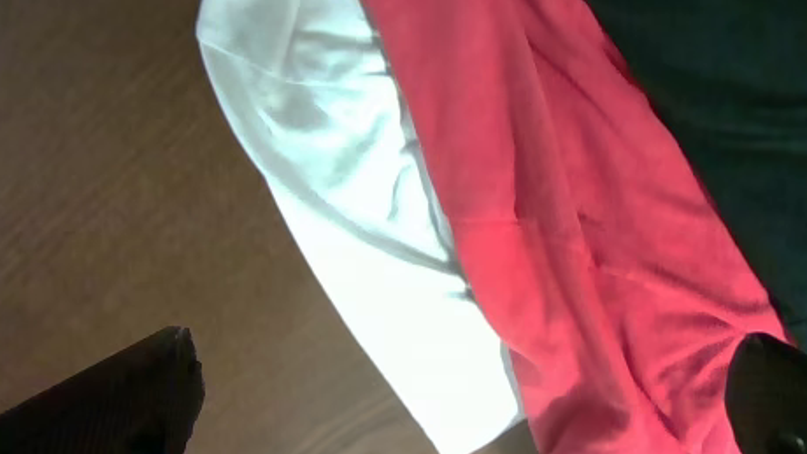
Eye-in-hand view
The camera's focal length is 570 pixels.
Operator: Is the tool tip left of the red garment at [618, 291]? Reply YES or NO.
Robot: YES.
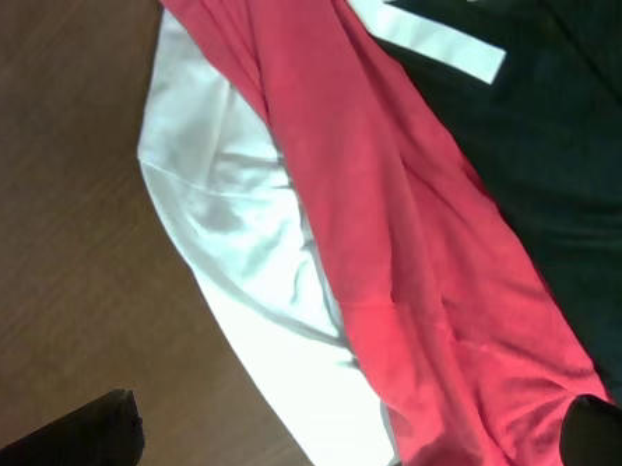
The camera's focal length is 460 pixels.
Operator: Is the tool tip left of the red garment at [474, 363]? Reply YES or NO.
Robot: YES.
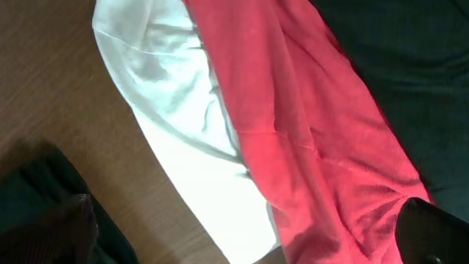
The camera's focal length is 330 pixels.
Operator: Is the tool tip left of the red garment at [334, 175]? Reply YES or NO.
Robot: YES.
